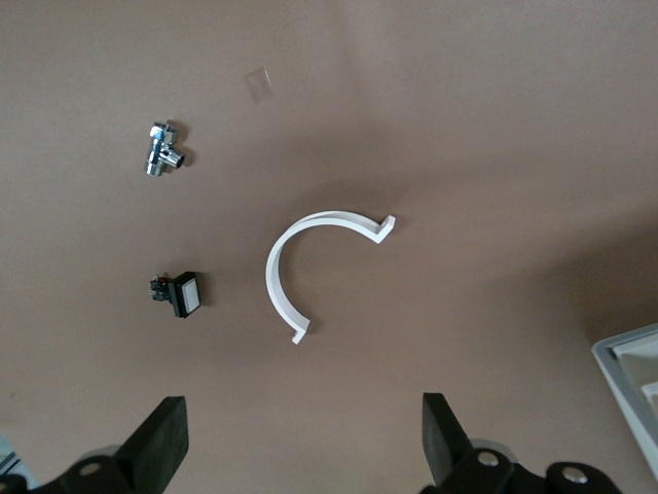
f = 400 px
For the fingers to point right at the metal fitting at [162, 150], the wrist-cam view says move up.
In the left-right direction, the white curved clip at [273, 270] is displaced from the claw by 0.059 m left.
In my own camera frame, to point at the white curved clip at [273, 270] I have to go up.
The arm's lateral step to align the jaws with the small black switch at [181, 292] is 0.174 m left.
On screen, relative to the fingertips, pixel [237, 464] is lower.
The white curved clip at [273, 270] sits 0.470 m from the camera.
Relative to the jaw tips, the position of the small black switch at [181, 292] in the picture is higher.
